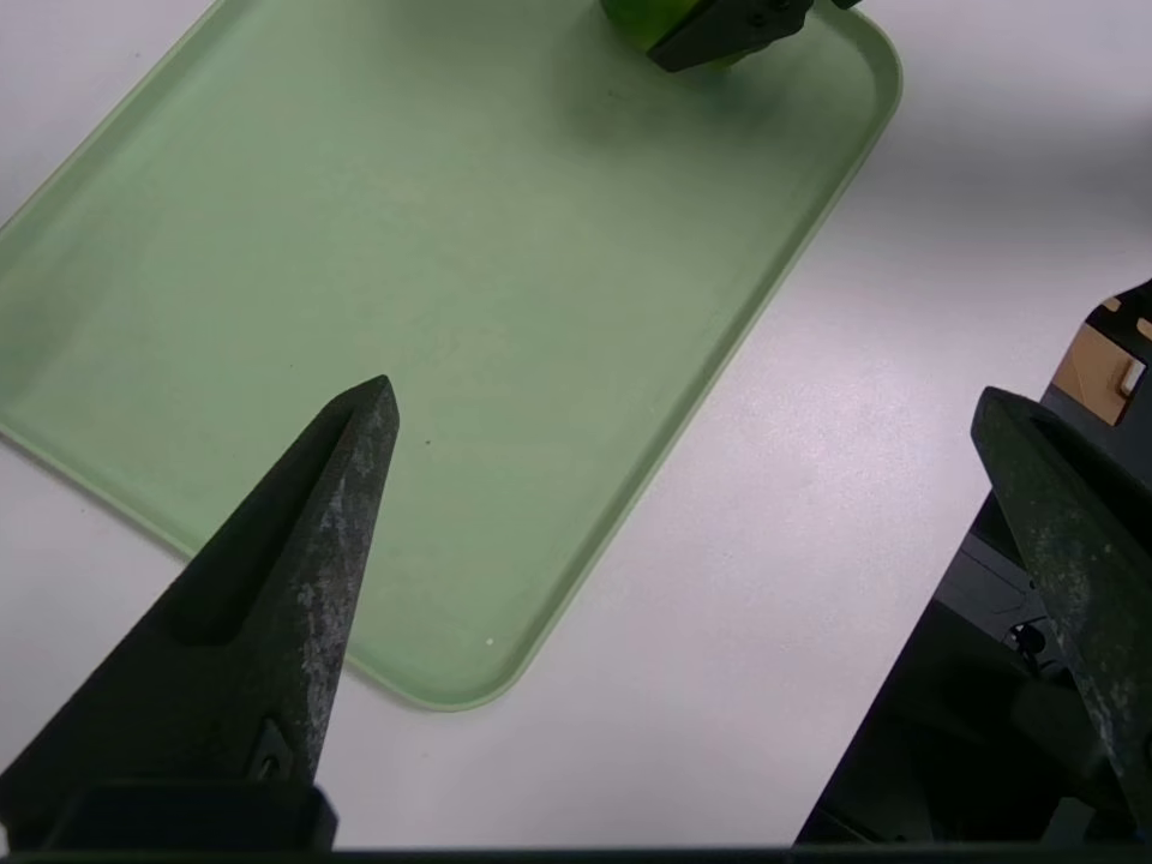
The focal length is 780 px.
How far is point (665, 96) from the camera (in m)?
0.369
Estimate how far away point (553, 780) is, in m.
0.322
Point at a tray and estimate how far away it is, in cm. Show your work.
Location: (411, 190)
Edge pixels: (171, 53), (696, 401)
Size in the image = √((696 - 171)² + (401 - 53)²) = 630 px
True size ≈ 27.3 cm
Depth = focal length · true size / size in the image = 780 · 27.3 / 630 = 33.8 cm
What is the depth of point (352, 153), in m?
0.341
